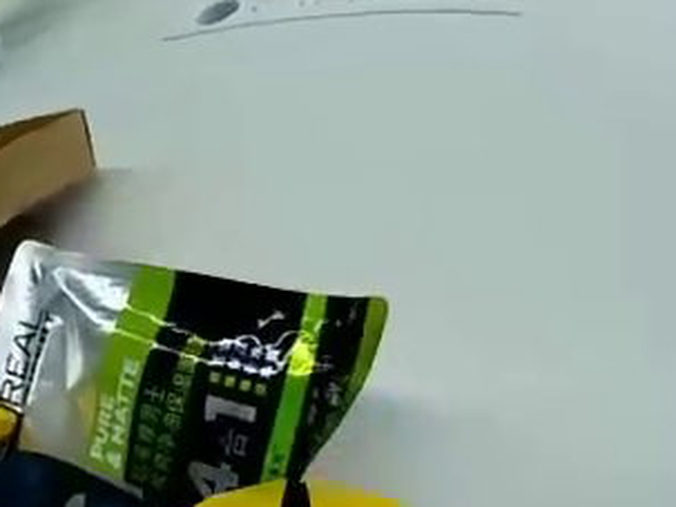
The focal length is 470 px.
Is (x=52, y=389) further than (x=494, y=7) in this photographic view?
No

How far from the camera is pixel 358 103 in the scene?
26.0cm

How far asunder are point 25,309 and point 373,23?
0.928ft

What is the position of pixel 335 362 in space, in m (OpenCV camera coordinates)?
(0.000, 0.031, 0.131)

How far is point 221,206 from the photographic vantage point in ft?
0.775

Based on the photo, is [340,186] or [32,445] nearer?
[32,445]

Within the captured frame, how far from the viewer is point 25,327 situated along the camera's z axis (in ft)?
0.511

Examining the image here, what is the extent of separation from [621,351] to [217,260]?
0.183 m

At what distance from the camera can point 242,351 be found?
0.455ft

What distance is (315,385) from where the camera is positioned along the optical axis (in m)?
0.130

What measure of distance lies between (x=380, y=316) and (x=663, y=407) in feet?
0.408

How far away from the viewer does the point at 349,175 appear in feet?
0.759

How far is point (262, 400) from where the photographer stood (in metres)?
0.132

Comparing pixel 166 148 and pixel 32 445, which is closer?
pixel 32 445

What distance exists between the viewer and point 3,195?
7.31 inches

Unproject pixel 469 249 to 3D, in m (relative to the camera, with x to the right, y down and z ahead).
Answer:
(0.057, -0.002, 0.197)

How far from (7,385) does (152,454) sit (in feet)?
0.239

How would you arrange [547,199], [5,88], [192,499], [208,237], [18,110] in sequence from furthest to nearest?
[5,88], [18,110], [208,237], [547,199], [192,499]

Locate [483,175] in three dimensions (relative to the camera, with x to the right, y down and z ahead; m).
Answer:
(0.070, -0.038, 0.217)

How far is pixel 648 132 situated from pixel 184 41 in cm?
34.6

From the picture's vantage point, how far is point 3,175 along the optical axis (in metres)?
0.183

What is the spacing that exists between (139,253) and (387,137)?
5.64 inches

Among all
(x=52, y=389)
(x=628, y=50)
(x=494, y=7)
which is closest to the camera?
(x=52, y=389)
